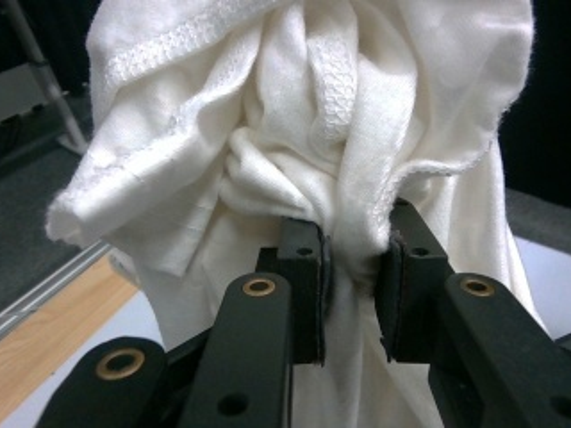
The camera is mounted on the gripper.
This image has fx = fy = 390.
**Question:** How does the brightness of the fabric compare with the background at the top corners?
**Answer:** The fabric is brightly lit, while the background at the top corners is dark.

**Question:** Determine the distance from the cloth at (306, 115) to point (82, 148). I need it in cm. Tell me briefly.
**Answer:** About 183.1 cm, straight-line.

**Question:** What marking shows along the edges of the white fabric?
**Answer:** Lines of stitching run along its edges.

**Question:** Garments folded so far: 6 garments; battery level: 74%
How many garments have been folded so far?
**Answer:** 6 garments

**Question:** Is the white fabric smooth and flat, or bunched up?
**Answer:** Bunched up

